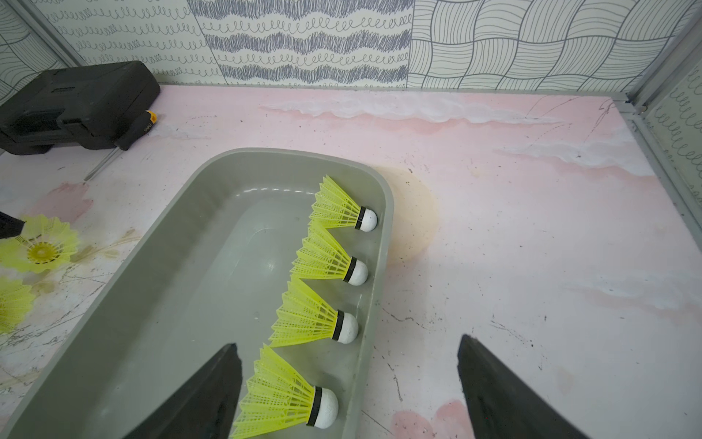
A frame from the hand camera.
> Quick one: in the hand's frame, is the shuttlecock seen at <281, 403> up or down from the tool line, and how far? In mm, please.
down: 116 millimetres
> Left or right of the claw is the shallow grey plastic storage box seen at <191, 296>?
left
> What left-right shift would put the TCP in line with the shuttlecock seen at <281, 403>? In mm, please.
left: 51 millimetres
> What depth would a depth sensor at the camera report for the shuttlecock seen at <281, 403>? In mm, please.
approx. 187 millimetres
> How much more forward travel do the fingers need to be level with the shallow grey plastic storage box seen at <191, 296>? In mm, please.
approx. 153 millimetres
